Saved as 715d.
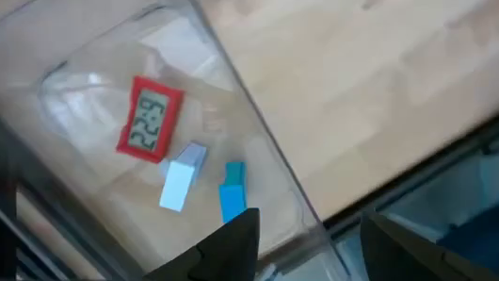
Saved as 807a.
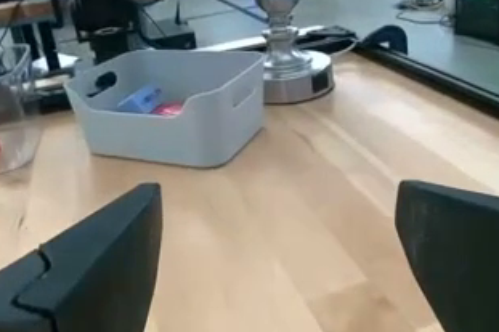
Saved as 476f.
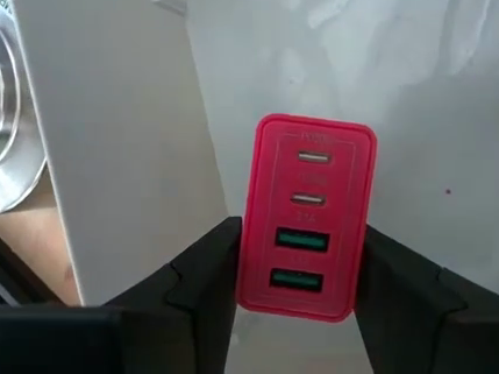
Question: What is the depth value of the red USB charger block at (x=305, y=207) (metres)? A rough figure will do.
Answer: 0.08 metres or so.

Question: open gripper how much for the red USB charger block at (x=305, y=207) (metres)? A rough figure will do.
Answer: Roughly 0.03 metres.

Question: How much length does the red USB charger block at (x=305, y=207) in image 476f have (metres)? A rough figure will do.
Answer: around 0.05 metres

